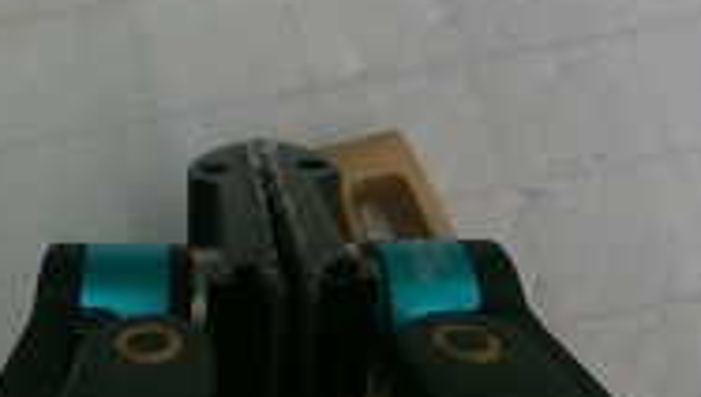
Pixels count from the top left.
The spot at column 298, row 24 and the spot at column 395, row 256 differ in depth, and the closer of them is the spot at column 395, row 256.
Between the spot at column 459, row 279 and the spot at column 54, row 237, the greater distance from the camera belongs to the spot at column 54, row 237.
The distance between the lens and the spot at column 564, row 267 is 117 millimeters.
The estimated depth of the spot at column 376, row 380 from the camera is 75 millimeters.
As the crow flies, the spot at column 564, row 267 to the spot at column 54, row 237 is 69 millimeters.
